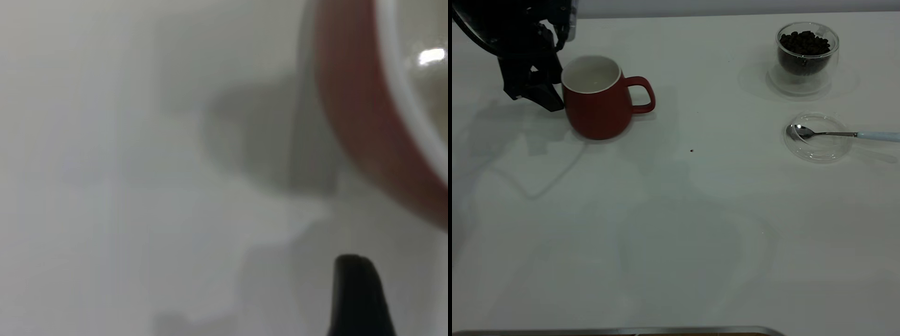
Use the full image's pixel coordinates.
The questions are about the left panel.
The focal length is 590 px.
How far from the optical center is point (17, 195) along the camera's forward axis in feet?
0.68

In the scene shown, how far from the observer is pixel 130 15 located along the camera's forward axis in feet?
0.64

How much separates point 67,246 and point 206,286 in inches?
1.95

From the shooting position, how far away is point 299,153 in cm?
18.9

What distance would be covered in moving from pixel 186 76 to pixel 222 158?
0.03 metres

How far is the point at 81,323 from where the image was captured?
0.21 metres

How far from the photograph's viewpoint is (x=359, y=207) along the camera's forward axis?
0.19 metres

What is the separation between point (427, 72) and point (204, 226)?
0.09 meters

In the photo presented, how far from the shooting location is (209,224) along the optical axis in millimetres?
196

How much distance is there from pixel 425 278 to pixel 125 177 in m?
0.10

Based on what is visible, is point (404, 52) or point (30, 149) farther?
point (30, 149)

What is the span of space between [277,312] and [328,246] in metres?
0.03

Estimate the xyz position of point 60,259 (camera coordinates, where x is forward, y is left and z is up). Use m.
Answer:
(0.206, 0.055, -0.031)

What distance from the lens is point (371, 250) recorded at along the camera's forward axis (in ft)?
0.62

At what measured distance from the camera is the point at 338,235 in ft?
0.62

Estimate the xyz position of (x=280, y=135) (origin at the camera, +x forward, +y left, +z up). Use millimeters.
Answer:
(189, -18, 10)

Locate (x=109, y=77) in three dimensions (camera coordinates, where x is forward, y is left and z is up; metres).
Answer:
(0.199, 0.038, 0.030)

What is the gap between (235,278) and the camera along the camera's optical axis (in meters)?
0.20

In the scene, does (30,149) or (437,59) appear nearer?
(437,59)

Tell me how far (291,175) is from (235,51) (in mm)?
44
